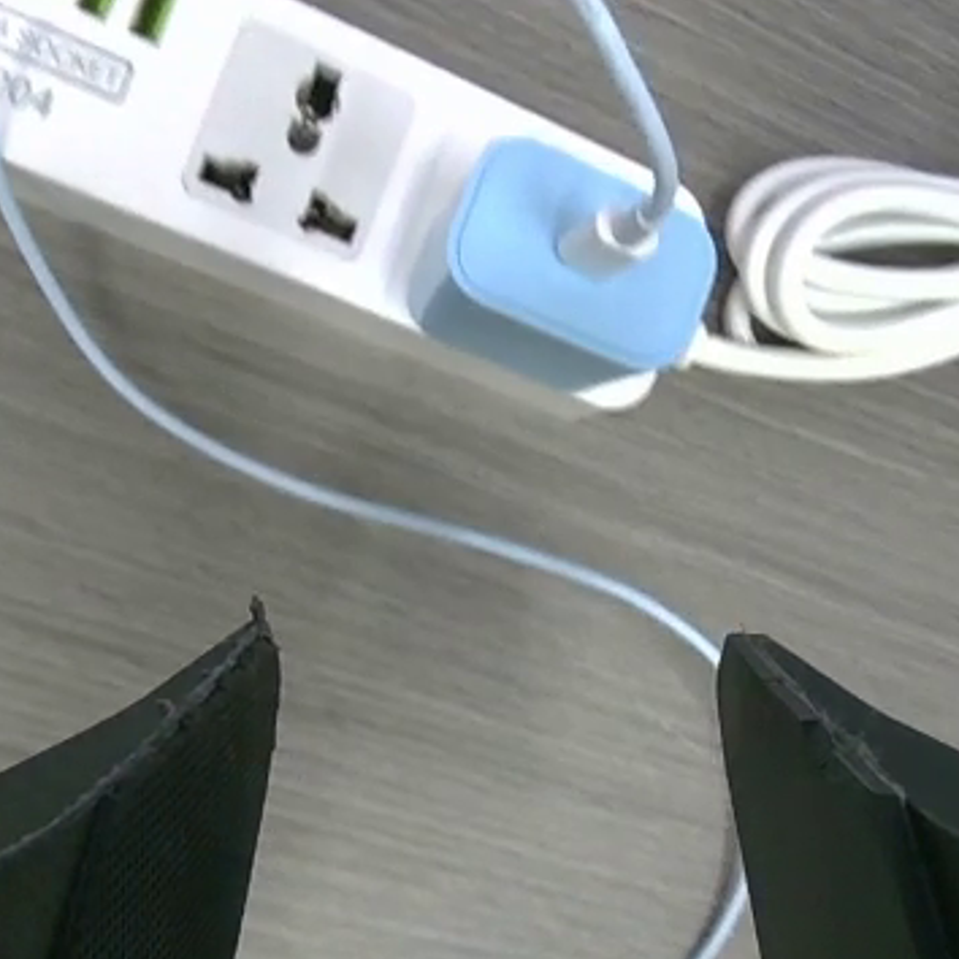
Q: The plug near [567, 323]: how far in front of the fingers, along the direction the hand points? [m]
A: Around 0.061 meters forward.
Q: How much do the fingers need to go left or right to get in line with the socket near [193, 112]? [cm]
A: Around 5.7 centimeters left.
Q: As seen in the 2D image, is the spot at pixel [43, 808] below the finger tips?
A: Yes.
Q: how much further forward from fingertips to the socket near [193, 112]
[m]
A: Around 0.100 meters to go.
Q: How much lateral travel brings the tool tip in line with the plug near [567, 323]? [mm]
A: 10 millimeters right, roughly.
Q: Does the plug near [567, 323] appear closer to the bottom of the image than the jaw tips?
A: No.
